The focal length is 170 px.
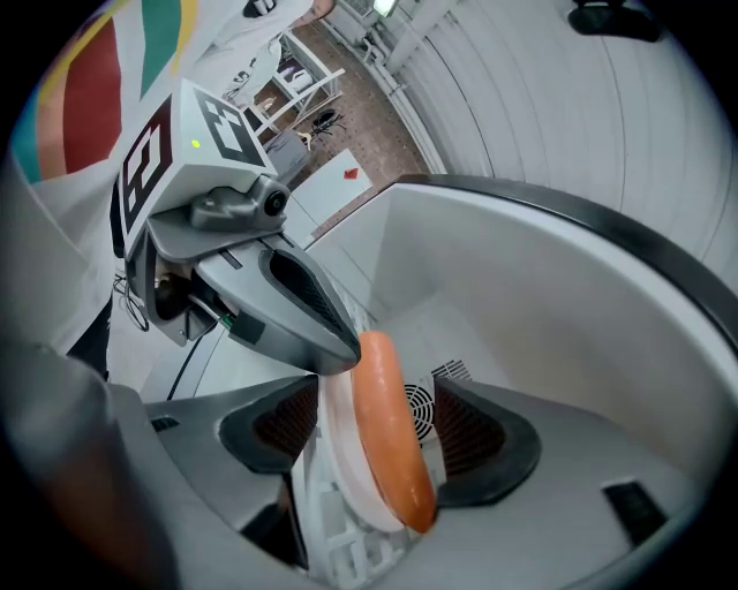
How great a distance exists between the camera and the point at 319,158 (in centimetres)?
202.4

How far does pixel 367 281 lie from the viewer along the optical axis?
27.9 centimetres

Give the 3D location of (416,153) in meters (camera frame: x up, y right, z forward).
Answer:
(2.082, 0.693, 2.175)

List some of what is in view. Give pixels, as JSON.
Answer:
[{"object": "sausage", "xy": [385, 428]}, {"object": "plate", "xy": [337, 461]}]

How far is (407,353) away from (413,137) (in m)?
2.846

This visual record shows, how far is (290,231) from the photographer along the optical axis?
6.619 ft

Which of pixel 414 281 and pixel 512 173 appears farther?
pixel 512 173

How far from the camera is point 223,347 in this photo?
0.271m

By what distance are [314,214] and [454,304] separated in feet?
6.941

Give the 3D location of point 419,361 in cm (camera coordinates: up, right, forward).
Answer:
(-10.7, 7.5, 25.6)

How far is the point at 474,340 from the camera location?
8.77 inches

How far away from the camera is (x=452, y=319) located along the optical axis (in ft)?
0.865

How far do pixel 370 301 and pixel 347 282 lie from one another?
55 millimetres

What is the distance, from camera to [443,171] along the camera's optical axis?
2077mm

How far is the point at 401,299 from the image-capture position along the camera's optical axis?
310 mm

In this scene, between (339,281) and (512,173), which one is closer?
(339,281)

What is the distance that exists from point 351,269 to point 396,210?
10.7cm

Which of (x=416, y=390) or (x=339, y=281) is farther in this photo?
(x=339, y=281)
